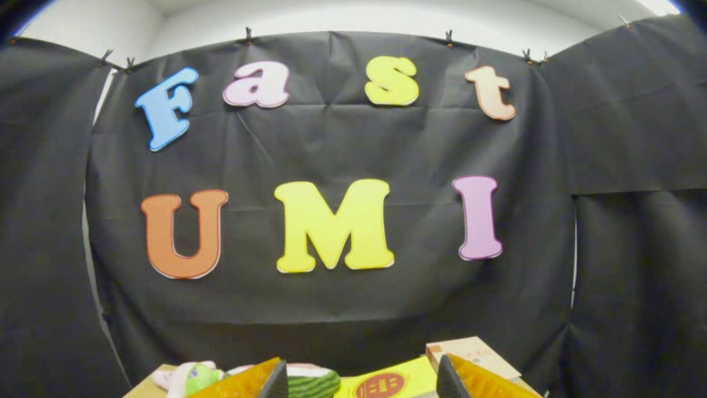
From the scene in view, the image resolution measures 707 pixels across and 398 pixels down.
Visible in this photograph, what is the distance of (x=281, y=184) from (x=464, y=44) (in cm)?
101.3

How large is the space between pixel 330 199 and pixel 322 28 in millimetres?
799

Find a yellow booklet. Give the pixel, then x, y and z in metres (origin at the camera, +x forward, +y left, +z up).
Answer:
[384,390], at (0.535, -0.069, -0.499)

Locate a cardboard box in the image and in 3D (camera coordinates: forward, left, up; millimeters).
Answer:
[474, 352], at (611, -317, -445)

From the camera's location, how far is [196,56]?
0.908m

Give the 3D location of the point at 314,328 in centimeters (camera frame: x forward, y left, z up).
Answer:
(77.1, 11.8, -42.6)

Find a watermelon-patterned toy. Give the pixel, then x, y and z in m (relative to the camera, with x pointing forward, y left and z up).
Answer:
(309,389), at (0.524, 0.106, -0.486)

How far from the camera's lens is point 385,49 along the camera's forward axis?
977 mm

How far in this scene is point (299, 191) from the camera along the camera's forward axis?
863 mm

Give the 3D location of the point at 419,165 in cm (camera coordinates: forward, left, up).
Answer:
(90.7, -20.6, 12.6)

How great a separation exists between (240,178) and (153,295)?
20.59 inches

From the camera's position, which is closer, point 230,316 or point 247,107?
point 230,316

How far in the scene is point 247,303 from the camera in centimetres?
77.1

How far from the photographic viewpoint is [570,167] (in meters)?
0.926

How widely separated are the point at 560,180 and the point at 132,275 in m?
1.583

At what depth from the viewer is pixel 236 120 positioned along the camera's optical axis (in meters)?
0.883

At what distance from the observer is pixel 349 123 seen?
0.911 metres

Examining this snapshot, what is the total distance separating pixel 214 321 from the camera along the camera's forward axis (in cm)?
74.4

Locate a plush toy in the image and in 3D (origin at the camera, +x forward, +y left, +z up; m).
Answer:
[186,378], at (0.486, 0.415, -0.466)
